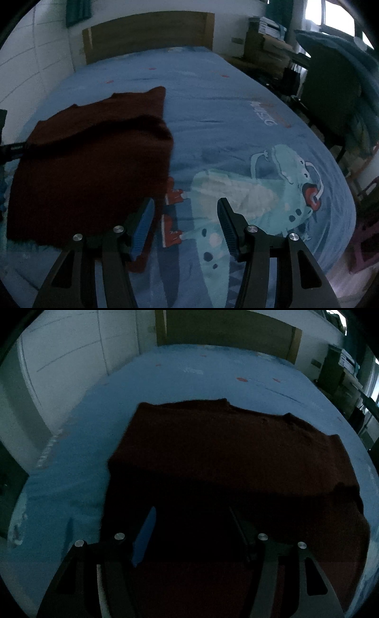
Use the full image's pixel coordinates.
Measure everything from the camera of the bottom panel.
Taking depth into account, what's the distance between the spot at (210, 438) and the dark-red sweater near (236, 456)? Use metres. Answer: Roughly 0.05 metres in a straight line.
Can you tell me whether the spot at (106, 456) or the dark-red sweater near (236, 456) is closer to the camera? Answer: Going with the dark-red sweater near (236, 456).
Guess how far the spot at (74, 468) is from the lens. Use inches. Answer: 9 inches from the camera.
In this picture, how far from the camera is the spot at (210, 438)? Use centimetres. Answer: The depth is 22 centimetres.
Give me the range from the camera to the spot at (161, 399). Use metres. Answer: I'd estimate 0.35 metres.
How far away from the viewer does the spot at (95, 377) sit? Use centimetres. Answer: About 75 centimetres.
